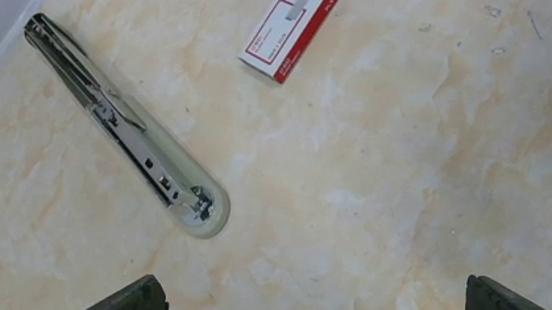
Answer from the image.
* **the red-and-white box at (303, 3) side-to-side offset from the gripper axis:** Left: 0.4 in
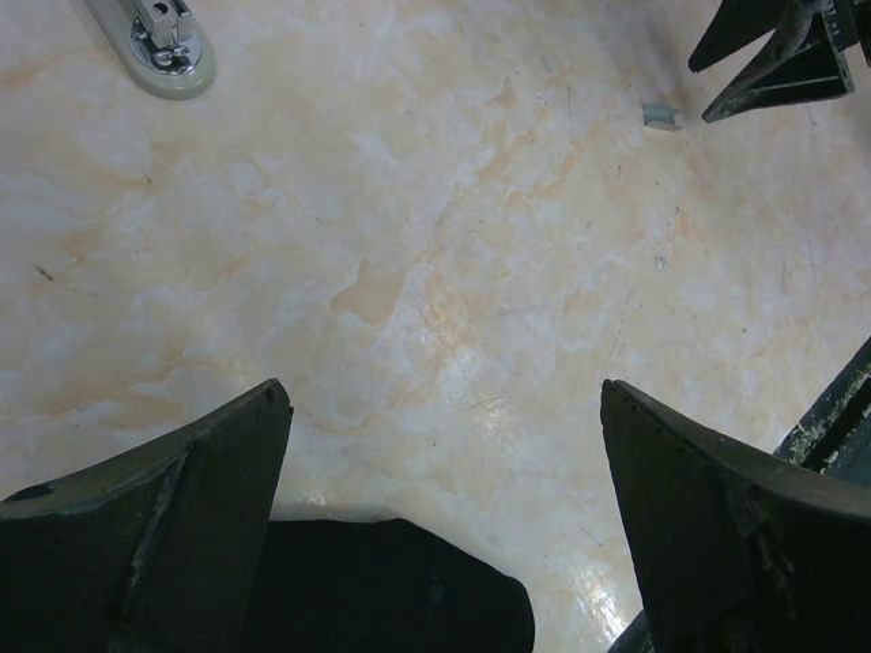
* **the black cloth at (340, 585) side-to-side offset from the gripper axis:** Left: 1.8 in
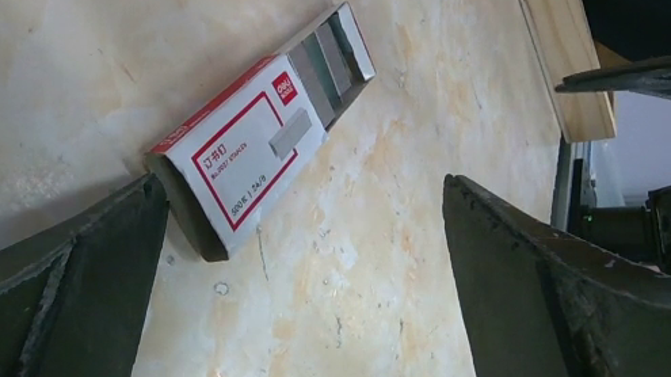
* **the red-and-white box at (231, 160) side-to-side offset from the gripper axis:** Left: 0.9 in
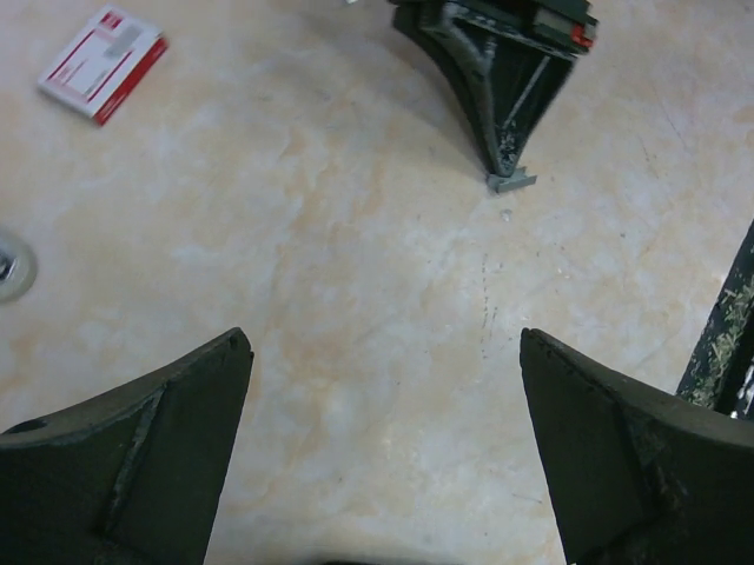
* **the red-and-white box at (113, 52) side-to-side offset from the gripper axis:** Left: 6.4 in
